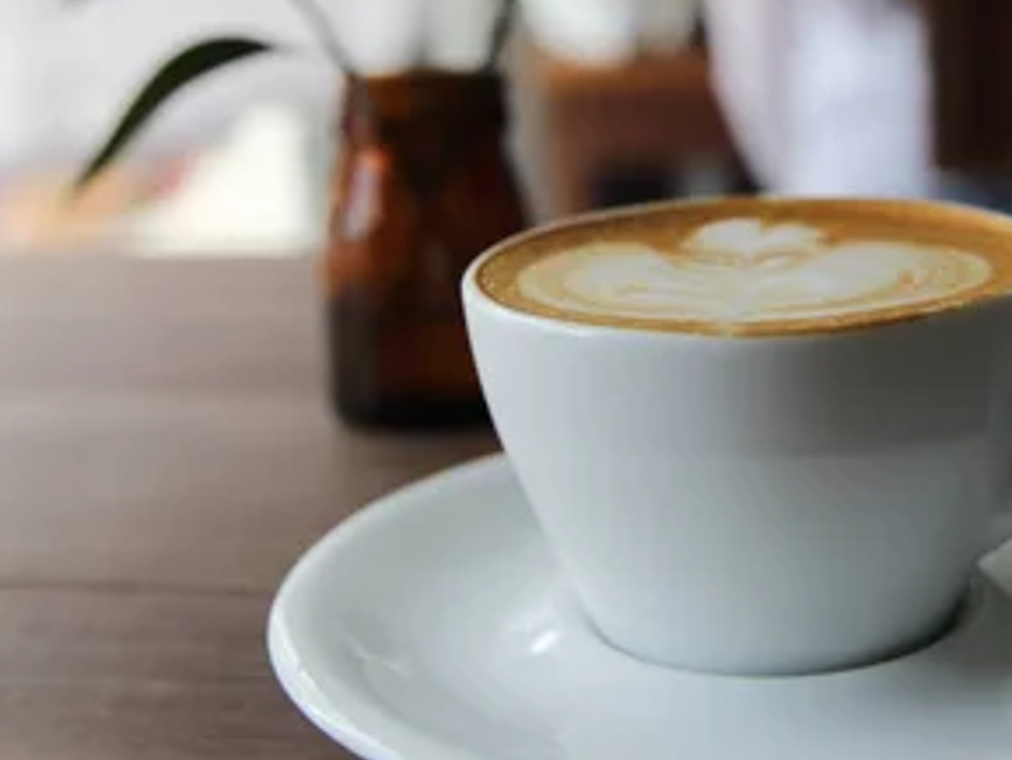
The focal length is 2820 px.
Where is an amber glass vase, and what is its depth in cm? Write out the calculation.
Position in the image: (414, 243)
Edge pixels: (390, 425), (435, 71)
Span in pixels = sqrt((435 - 390)^2 + (425 - 71)^2) = 357 px
Actual span: about 8.0 cm
Depth = focal length * actual span / span in pixels = 2820 * 8.0 / 357 = 63.2 cm
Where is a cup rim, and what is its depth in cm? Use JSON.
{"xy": [747, 337], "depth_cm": 43.8}
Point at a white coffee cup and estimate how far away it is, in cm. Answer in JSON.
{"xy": [828, 457], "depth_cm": 44.3}
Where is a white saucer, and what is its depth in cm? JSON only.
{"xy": [768, 754], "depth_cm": 42.9}
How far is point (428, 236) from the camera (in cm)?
63.3
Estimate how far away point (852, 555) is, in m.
0.451
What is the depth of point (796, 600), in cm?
45.3
